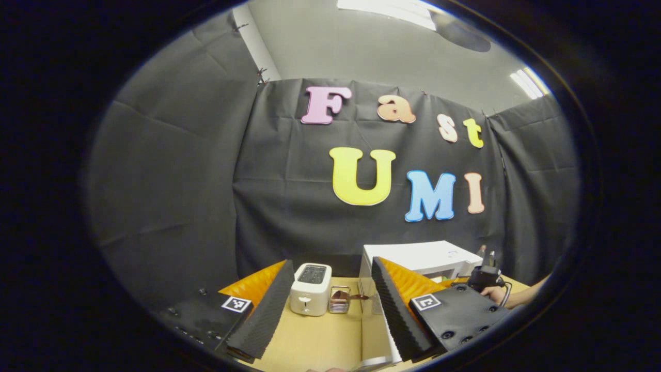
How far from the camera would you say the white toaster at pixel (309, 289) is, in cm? 42.4 centimeters
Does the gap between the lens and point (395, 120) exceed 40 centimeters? yes
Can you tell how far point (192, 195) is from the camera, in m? 0.477 meters
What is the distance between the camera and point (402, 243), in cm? 79.3 centimeters
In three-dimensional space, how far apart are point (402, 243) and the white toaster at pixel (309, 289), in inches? 23.0 inches
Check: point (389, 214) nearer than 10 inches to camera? no
